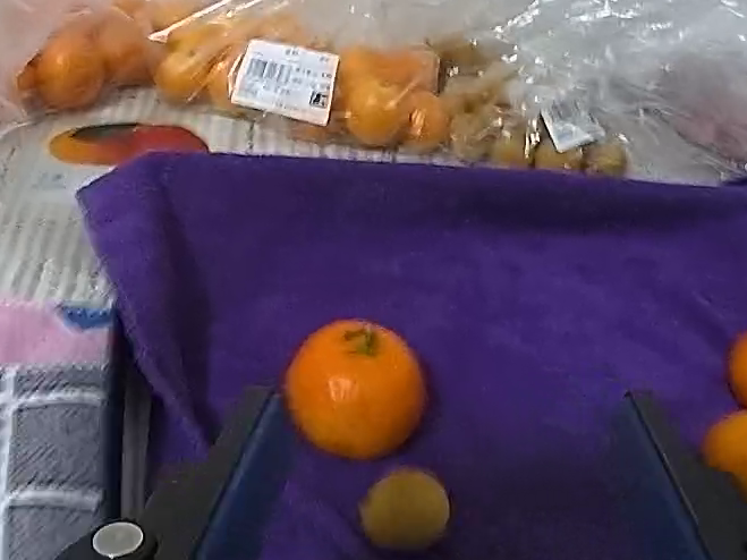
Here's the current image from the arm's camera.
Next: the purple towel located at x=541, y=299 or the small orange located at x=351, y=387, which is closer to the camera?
small orange

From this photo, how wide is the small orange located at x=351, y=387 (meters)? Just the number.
0.043

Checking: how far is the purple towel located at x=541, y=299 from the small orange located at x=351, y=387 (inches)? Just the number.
4.9

